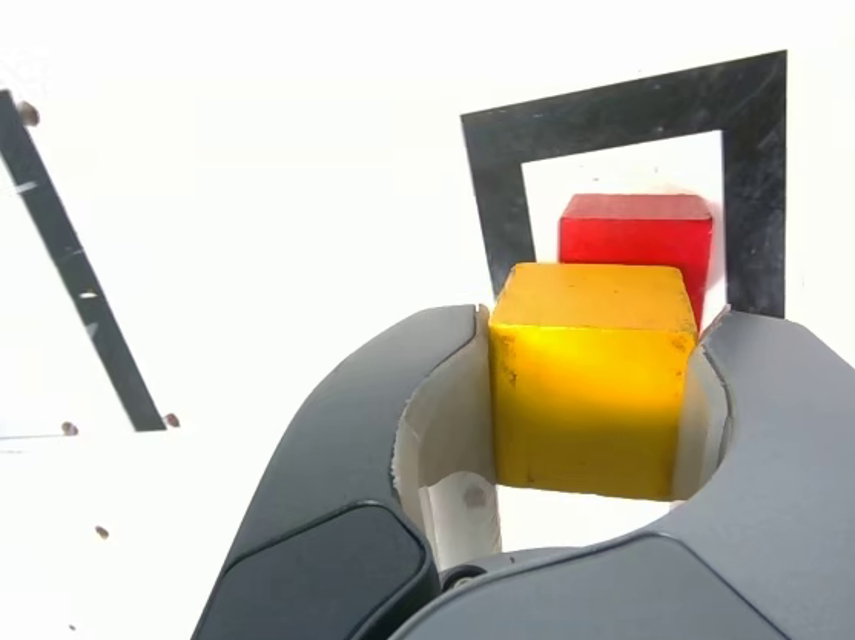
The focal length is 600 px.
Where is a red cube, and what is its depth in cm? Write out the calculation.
Location: (605, 229)
Opposite edges: (559, 243), (709, 261)
Size in pixels = sqrt((709 - 559)^2 + (261 - 243)^2) = 151 px
True size: about 3.8 cm
Distance = focal length * true size / size in pixels = 600 * 3.8 / 151 = 15.1 cm
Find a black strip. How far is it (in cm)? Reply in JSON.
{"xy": [59, 230], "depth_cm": 24.8}
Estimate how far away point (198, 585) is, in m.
0.328
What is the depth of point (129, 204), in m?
0.235
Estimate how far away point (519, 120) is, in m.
0.190
